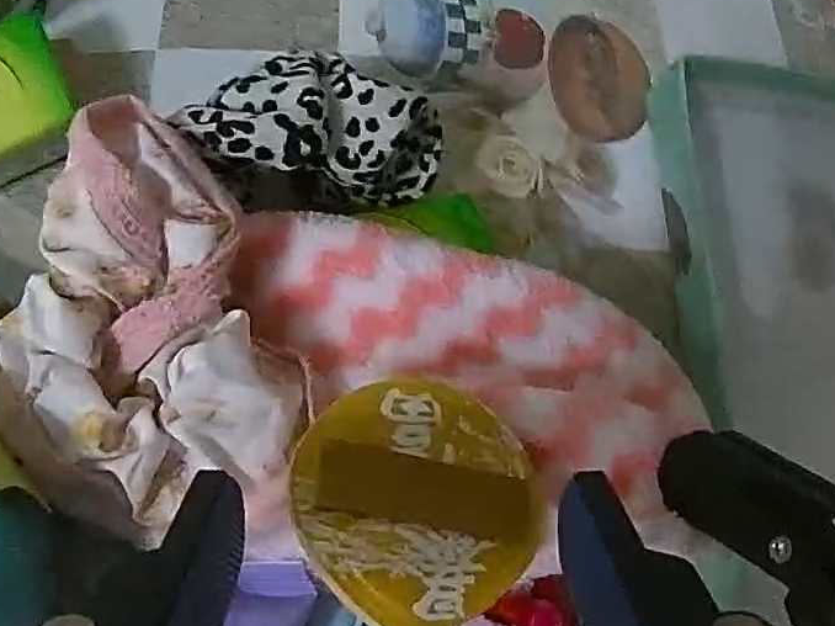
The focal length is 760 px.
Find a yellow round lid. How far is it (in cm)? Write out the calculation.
Pixel: (418, 510)
Edge pixels: (321, 411), (505, 595)
Apparent size = √((505 − 321)² + (595 − 411)²) = 260 px
Actual size ≈ 5.0 cm
Depth = focal length × actual size ÷ apparent size = 760 × 5.0 ÷ 260 = 14.6 cm
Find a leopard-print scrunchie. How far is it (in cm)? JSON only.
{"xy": [325, 128], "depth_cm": 19.1}
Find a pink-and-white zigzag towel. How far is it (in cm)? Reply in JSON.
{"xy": [473, 313], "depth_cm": 18.2}
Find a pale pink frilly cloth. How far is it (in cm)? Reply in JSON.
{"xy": [128, 301], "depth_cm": 16.1}
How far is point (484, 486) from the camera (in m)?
0.14
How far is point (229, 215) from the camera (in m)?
0.17
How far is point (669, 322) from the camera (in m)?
0.24
